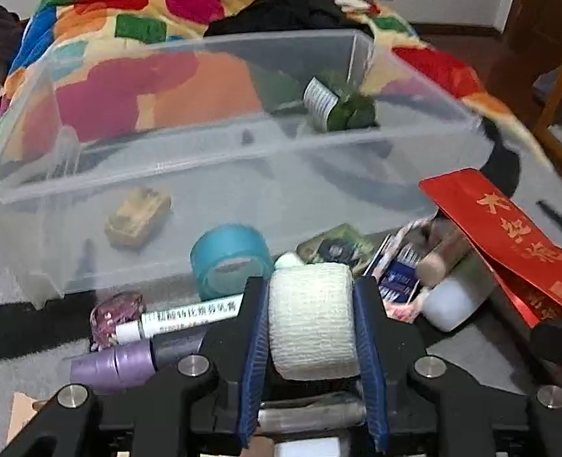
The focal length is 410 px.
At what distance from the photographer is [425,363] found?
0.250 ft

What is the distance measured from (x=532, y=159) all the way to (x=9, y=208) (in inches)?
14.93

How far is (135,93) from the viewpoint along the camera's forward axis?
0.283 metres

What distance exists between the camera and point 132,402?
0.073 metres

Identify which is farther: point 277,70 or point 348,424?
point 277,70

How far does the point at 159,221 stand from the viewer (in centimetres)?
18.0

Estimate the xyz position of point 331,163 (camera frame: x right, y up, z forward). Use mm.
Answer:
(24, 30, 188)

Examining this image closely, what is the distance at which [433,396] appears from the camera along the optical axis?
0.069 m

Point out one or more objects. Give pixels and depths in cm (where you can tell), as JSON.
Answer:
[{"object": "dark green bottle", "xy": [337, 105], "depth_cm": 28.2}, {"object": "white gauze roll", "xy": [312, 323], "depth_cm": 11.4}, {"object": "white marker", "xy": [182, 320], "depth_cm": 17.7}, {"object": "tan block", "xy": [138, 215], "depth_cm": 17.3}, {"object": "teal tape roll", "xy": [230, 257], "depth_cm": 18.1}, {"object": "clear plastic bin", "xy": [209, 158]}]

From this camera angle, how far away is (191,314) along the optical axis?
0.179 m

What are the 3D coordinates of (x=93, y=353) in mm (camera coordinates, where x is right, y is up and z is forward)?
(-82, -55, 158)

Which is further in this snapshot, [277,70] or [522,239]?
[277,70]

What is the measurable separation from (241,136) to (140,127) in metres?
0.083

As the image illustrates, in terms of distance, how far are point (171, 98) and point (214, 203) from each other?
0.507ft

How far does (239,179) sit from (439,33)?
236.0 cm

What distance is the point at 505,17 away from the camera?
200.3 cm

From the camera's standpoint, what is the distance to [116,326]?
17.4 centimetres

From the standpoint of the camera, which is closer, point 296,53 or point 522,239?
point 522,239
